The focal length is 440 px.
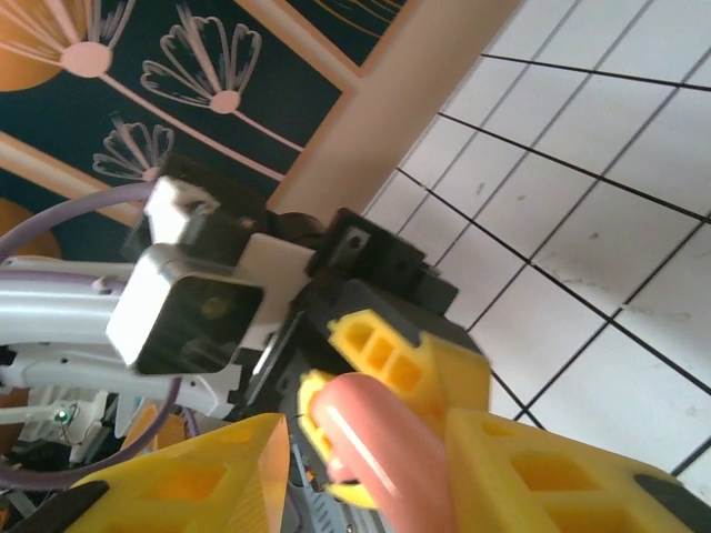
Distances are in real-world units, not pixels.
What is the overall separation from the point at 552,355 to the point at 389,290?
0.239 metres

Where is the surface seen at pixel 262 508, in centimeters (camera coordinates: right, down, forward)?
(-1.6, 4.0, 7.3)

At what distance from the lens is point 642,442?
0.297 m

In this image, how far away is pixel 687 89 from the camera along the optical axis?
37.8 cm

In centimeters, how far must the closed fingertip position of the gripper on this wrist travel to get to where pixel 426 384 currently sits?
5.0

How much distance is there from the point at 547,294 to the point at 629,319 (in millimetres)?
73

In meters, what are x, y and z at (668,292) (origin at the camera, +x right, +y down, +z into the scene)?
(0.233, 0.016, 0.324)

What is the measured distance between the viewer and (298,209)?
0.731 m

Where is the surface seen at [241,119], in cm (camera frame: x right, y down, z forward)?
(-16.6, -22.2, 63.8)

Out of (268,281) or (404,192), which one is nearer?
(268,281)

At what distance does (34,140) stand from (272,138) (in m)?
0.310

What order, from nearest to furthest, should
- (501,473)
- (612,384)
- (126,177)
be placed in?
(501,473)
(612,384)
(126,177)

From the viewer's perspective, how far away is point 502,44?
0.605 meters

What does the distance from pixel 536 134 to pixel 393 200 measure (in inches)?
8.62

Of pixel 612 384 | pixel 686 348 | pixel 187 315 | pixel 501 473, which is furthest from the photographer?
pixel 612 384

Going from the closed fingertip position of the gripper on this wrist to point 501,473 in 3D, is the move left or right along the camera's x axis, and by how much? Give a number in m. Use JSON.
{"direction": "right", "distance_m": 0.019}

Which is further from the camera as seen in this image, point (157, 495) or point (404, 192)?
point (404, 192)

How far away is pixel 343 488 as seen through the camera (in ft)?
0.485

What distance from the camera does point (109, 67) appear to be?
555 millimetres

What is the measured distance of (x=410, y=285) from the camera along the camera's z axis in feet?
0.652

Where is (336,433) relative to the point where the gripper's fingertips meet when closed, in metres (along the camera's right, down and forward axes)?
(-0.007, 0.005, 0.014)

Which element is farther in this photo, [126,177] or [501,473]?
[126,177]

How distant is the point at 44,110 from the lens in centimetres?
55.4

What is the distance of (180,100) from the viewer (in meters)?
0.600

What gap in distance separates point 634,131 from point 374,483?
1.414 feet

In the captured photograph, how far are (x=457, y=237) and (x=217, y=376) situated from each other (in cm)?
30.4

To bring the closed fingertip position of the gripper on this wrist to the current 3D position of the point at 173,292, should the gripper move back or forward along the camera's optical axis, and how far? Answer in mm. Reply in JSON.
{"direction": "forward", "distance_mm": 47}
